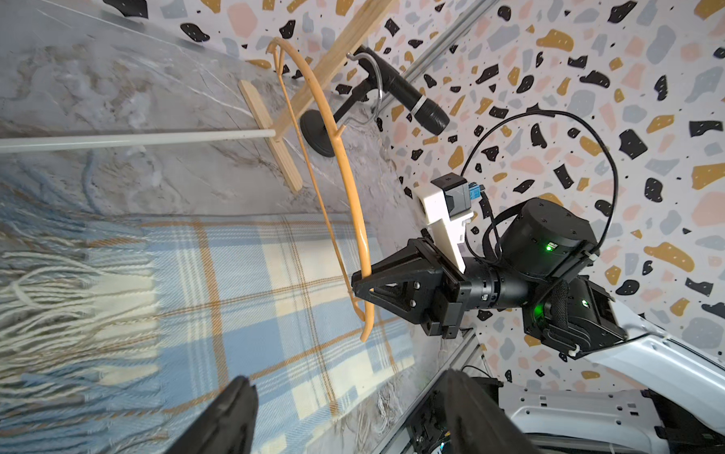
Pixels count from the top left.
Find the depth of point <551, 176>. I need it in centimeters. 67.9 cm
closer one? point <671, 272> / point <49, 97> point <49, 97>
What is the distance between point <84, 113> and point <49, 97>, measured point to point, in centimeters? 3.1 cm
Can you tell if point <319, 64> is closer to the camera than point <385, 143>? yes
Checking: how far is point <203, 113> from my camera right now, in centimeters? 44.1 cm
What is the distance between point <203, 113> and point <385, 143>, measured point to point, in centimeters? 60.4 cm
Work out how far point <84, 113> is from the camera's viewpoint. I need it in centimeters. 32.3 cm
